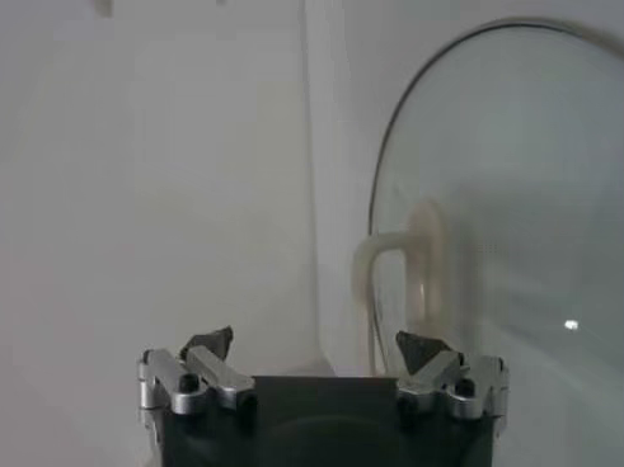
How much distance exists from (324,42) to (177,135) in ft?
0.69

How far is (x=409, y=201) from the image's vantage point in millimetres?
287

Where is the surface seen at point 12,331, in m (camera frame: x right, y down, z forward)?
(-0.387, 0.127, 0.521)

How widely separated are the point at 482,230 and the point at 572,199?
56 mm

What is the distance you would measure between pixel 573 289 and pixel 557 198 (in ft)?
0.12

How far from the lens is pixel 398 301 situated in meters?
0.33

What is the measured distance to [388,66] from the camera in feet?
1.02

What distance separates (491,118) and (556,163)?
4.5 cm

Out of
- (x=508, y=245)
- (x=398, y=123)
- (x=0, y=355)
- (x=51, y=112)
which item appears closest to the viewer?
(x=508, y=245)

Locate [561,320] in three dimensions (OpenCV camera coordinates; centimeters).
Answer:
(10.4, 3.6, 17.7)

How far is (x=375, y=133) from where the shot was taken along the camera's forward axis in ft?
1.14

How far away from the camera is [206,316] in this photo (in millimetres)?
578

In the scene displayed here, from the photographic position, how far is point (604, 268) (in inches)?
6.13

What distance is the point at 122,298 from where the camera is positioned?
1.794 feet

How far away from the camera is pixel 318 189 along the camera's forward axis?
0.54 m

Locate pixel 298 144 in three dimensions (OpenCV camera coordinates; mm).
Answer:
(-19, -118, 552)

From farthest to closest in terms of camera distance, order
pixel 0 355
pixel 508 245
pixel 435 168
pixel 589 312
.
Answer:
pixel 0 355 > pixel 435 168 > pixel 508 245 > pixel 589 312

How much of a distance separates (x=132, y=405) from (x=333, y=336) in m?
0.31

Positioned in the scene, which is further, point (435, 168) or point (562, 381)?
point (435, 168)

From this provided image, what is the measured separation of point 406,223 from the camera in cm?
29.6

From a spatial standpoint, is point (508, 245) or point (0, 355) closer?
point (508, 245)

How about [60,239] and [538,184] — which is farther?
[60,239]

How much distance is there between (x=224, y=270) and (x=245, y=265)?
3.0 centimetres
